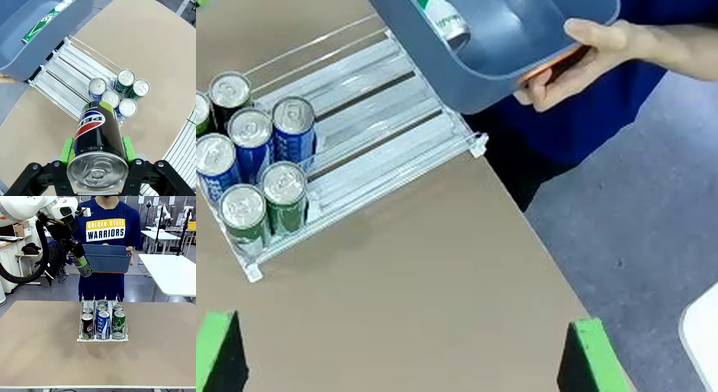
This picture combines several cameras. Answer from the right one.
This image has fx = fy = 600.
Question: Guess how far the spot at (271, 351) is from the lens. (in centimetres) Reply in plain English.
Answer: The spot at (271, 351) is at a depth of 70.6 cm.

Question: camera to the spot at (453, 210) distance pls
(in centimetres) Reply in plain English.
Answer: In camera coordinates, the spot at (453, 210) has a depth of 82.6 cm.

Question: Measure the straight-line distance from the spot at (446, 251) to the spot at (283, 20). (in centimetres) Reply in plain English.
Answer: Measured point to point, the spot at (446, 251) and the spot at (283, 20) are 43.5 cm apart.

